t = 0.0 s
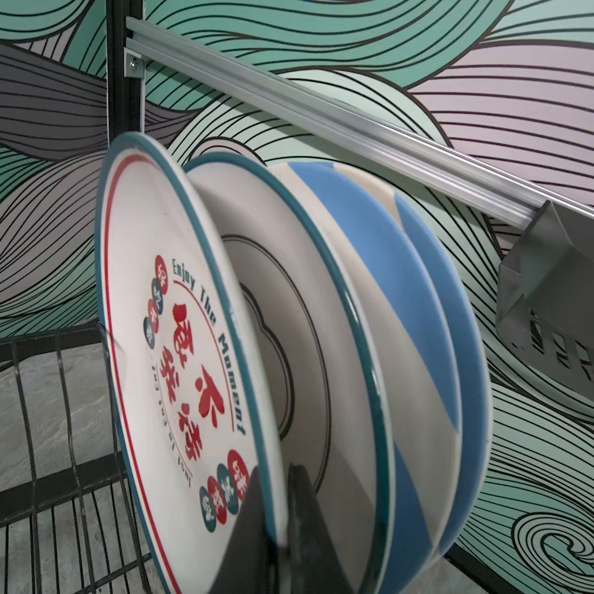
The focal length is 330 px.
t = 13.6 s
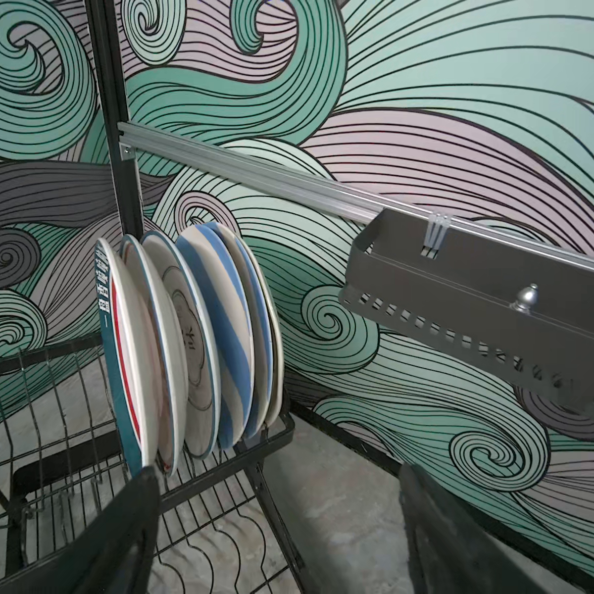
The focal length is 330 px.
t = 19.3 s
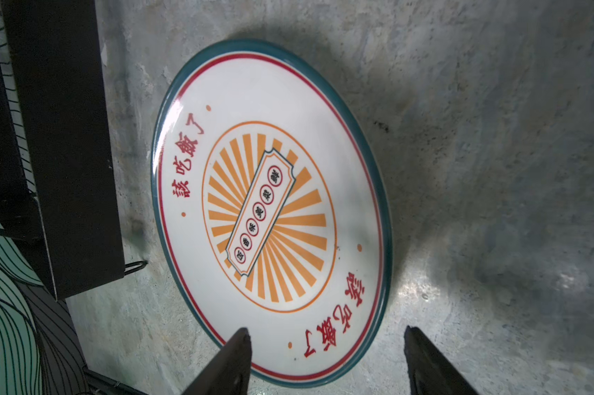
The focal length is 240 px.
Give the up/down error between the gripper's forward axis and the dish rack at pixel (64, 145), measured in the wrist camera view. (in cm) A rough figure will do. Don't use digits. up by four centimetres
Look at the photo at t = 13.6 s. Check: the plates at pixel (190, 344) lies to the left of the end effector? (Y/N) Y
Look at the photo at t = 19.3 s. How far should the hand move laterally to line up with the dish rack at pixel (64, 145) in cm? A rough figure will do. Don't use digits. left by twenty-one centimetres
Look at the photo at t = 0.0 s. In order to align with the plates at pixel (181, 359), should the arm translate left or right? left
